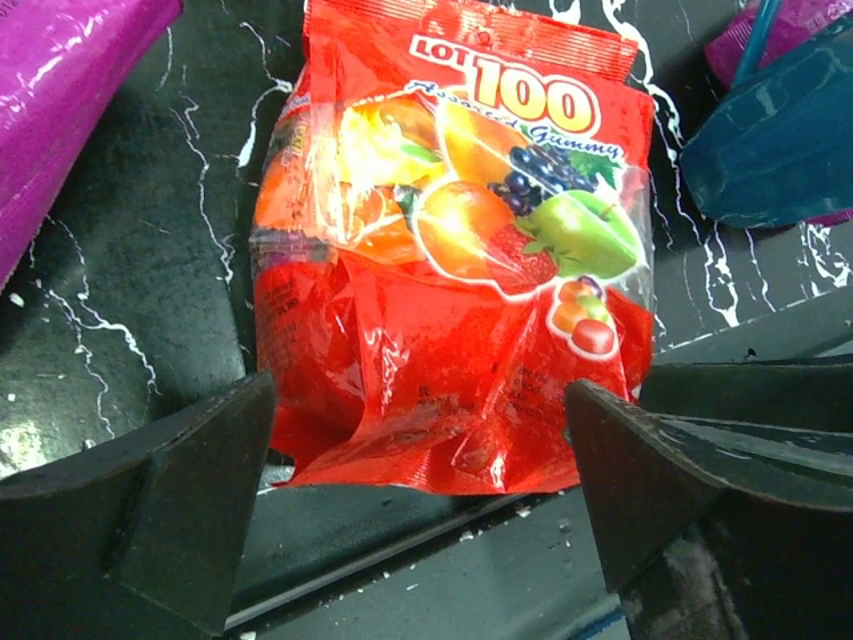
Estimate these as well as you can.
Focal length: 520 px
For horizontal centring in the photo, must the purple bag at pixel x=69, y=52 travel left or right?
=> right
Which is it in the photo: is the purple bag at pixel x=69, y=52 to the left or to the right of the red candy bag at pixel x=451, y=236?
=> left
which way does the red candy bag at pixel x=451, y=236 move in the image to get to the purple bag at pixel x=69, y=52, up or down?
=> up
Does 3 cm of forward motion overshoot the purple bag at pixel x=69, y=52, in terms of where the gripper's fingertips end up? Yes or no?
=> no
